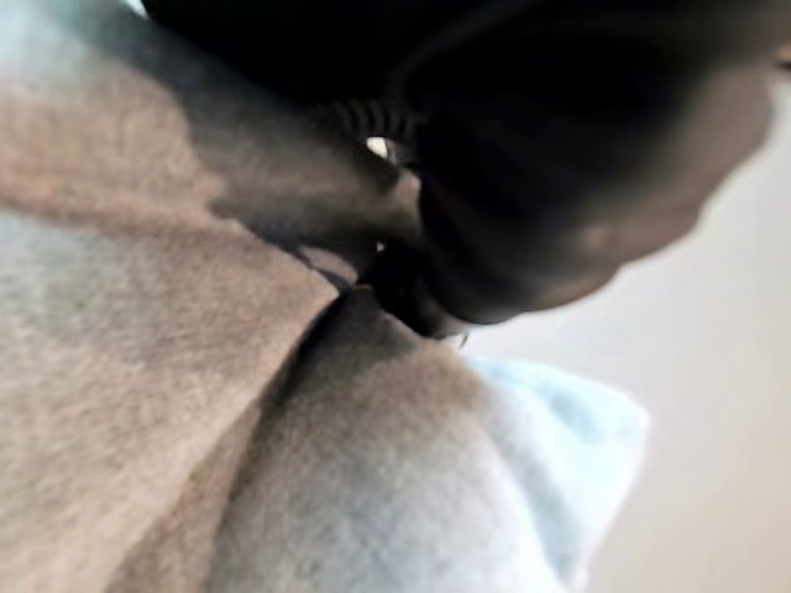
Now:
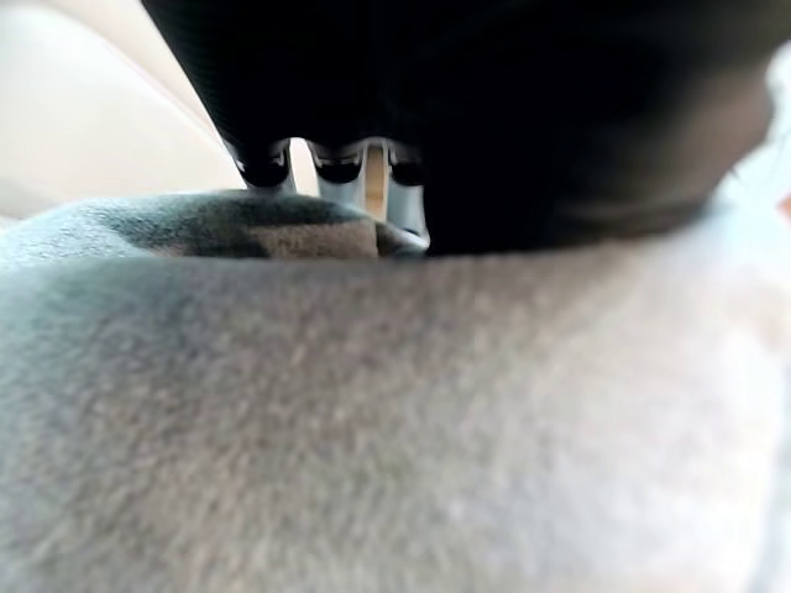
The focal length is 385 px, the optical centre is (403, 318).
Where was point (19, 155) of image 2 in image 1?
out of view
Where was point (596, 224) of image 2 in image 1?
moved
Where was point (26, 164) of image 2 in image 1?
out of view
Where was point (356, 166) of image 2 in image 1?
out of view
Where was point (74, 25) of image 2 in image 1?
out of view
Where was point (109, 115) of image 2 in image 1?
out of view
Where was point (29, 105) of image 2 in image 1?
out of view
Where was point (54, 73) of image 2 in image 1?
out of view
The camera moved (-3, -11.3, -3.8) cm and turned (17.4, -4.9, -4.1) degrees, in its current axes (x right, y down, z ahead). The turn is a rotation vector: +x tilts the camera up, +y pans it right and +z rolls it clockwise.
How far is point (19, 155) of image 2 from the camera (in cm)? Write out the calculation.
Match in image 1: out of view, so can't triangulate
Depth ≈ 29.8 cm
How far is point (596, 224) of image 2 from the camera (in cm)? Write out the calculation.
Match in image 1: it moved, so can't triangulate
Depth ≈ 6.2 cm
